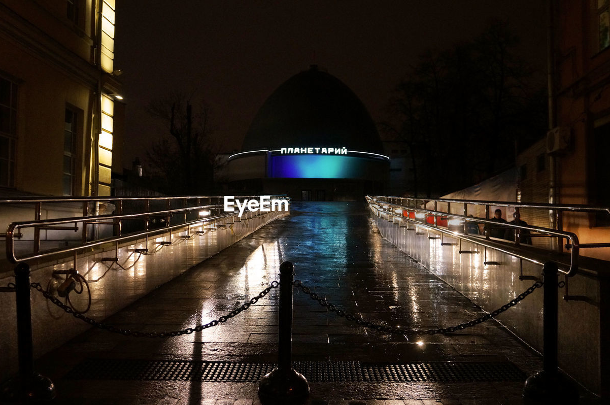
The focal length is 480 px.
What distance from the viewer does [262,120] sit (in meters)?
74.2

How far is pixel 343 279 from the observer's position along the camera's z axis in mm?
9136

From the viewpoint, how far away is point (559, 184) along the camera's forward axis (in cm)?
1363

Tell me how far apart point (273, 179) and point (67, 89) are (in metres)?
52.4

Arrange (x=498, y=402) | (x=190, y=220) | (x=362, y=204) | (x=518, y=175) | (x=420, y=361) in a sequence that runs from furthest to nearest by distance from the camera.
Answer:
(x=362, y=204) → (x=518, y=175) → (x=190, y=220) → (x=420, y=361) → (x=498, y=402)

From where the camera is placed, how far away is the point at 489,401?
13.0 ft

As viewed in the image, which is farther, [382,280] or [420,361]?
[382,280]

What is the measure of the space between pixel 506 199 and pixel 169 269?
14807mm

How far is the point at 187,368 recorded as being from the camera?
466cm

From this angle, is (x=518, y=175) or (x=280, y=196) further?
(x=280, y=196)

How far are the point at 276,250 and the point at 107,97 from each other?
648 cm

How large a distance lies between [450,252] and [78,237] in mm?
8268

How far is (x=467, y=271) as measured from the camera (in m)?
7.63

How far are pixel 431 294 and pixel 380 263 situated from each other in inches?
128

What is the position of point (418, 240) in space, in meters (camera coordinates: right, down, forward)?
(2.67, 0.89, 11.37)

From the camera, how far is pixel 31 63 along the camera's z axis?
10.3 metres

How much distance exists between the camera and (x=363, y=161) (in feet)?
214

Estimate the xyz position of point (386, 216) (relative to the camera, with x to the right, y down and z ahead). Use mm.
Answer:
(2922, 497, 17227)

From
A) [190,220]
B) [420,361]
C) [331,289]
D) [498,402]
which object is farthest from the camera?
[190,220]

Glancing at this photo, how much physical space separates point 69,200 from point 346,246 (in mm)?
9367

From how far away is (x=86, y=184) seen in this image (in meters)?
12.4

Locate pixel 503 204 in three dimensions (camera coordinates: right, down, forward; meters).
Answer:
(2.74, 0.02, 6.67)
